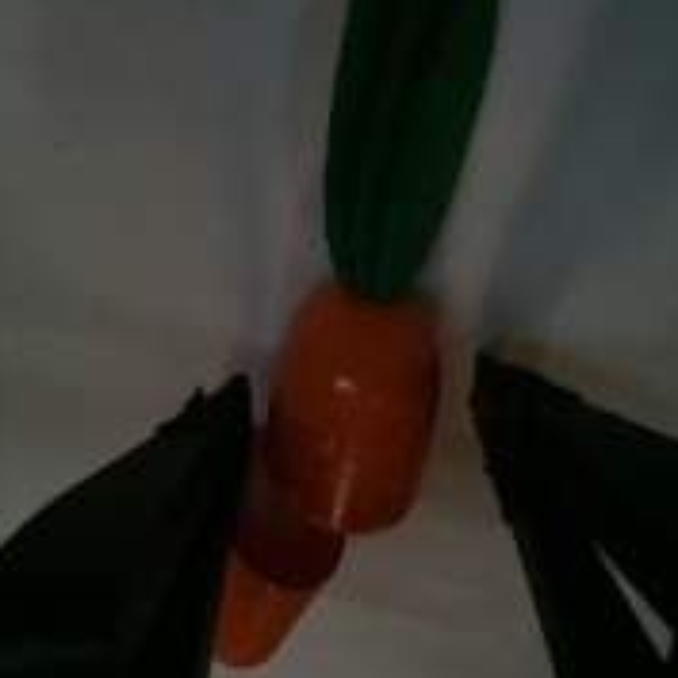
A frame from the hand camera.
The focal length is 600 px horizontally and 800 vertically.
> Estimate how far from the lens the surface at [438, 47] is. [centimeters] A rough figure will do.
10 cm.
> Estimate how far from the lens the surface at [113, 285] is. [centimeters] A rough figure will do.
16 cm.
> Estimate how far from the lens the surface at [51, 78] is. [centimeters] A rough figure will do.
14 cm.
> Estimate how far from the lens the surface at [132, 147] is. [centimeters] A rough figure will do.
14 cm.
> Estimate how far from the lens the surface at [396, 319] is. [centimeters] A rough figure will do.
13 cm.
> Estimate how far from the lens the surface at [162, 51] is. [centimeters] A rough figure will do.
13 cm.
